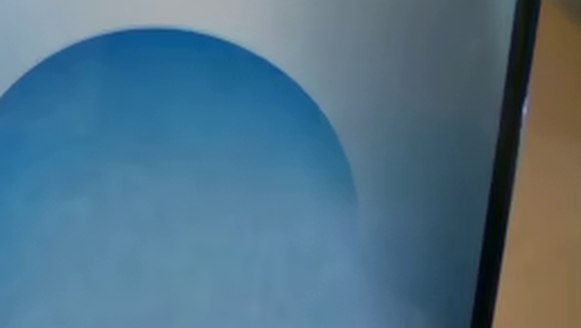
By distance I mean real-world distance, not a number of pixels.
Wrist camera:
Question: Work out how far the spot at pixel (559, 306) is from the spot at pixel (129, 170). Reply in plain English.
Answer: Approximately 956 mm.

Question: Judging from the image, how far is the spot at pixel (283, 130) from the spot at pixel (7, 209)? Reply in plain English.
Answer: About 33 mm, straight-line.

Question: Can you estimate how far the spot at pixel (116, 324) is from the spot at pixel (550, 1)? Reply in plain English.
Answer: Roughly 937 mm.

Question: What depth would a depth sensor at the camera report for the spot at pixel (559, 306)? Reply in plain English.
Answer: 960 mm from the camera.

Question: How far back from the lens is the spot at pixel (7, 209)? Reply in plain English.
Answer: Its depth is about 81 mm.

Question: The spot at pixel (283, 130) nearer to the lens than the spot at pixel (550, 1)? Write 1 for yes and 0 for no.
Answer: 1

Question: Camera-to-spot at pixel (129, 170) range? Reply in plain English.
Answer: The camera is 83 mm from the spot at pixel (129, 170).

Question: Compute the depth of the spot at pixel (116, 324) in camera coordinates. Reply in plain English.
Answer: Somewhere near 87 mm.

